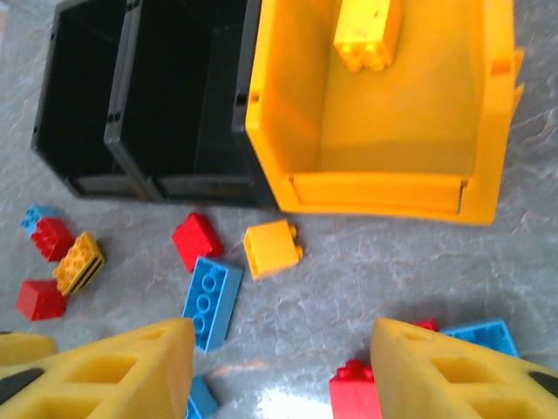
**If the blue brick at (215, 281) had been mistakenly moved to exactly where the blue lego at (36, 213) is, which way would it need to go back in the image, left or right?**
right

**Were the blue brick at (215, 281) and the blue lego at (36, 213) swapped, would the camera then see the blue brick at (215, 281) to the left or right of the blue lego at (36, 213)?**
left

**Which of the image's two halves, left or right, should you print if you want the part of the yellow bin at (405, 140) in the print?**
right

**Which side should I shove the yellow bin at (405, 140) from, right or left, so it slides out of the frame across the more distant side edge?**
right

